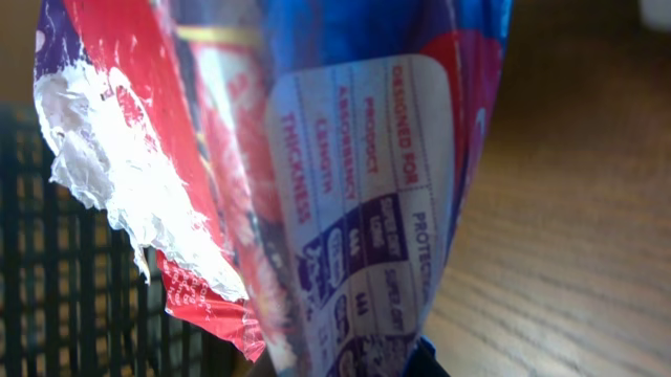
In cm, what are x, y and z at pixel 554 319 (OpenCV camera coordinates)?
(11.5, 6.9, 17.5)

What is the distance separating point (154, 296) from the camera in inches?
13.24

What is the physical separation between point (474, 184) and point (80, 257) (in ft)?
1.05

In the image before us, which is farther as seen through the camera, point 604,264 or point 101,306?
point 101,306

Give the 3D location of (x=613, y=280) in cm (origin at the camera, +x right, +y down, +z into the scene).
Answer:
(13.2, 4.4, 15.8)

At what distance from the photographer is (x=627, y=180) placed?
153 mm

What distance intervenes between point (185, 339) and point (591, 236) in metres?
0.38

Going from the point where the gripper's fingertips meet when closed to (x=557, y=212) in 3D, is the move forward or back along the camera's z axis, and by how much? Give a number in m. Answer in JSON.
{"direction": "forward", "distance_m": 0.078}

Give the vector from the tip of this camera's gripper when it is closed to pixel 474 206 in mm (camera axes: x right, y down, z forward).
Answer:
(85, -23, 108)

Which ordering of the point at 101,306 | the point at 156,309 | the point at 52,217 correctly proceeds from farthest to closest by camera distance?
the point at 156,309 > the point at 101,306 > the point at 52,217

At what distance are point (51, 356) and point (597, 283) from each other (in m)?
0.39

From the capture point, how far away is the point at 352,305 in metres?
0.06

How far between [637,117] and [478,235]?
93mm

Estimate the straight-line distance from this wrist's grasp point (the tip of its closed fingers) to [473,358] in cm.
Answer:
15.7

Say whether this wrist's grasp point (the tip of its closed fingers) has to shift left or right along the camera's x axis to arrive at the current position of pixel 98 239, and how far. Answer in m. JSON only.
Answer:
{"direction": "left", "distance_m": 0.205}

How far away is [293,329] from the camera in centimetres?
6.0

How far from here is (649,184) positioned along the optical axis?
5.84 inches

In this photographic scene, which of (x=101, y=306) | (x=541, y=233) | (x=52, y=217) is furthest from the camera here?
(x=101, y=306)

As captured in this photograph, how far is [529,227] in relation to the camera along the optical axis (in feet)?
0.60

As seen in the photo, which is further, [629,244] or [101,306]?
[101,306]

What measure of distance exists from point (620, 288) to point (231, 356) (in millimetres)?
391

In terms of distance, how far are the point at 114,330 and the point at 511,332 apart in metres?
0.33

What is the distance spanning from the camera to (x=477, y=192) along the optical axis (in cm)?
20.2

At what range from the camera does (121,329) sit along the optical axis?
1.042ft

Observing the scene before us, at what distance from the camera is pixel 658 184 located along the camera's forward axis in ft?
0.48

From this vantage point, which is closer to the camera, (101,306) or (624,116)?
(624,116)

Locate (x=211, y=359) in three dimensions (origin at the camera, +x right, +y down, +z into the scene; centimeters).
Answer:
(-13.9, 19.8, 38.8)
